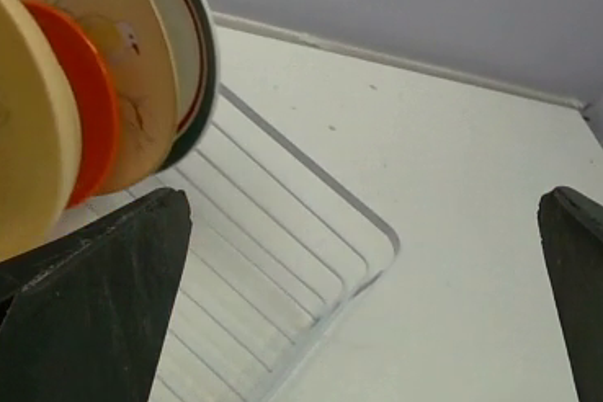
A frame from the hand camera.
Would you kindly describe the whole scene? A few round dishes in cream, orange-red and other colours stand on edge at the upper left, over a wire rack. The rack rests on a pale surface with a few small dark marks, and a plain greyish wall is behind it. Two dark gripper fingers reach in from the left and right sides.
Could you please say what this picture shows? It shows several round dishes standing upright in a wire rack on a white surface, with dark gripper fingers at the sides of the view.
Straight-line distance, gripper fingertips to the plates located at [10, 105]? A rough figure will do. 0.28 meters
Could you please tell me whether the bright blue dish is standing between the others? That dish is orange-red, not blue.
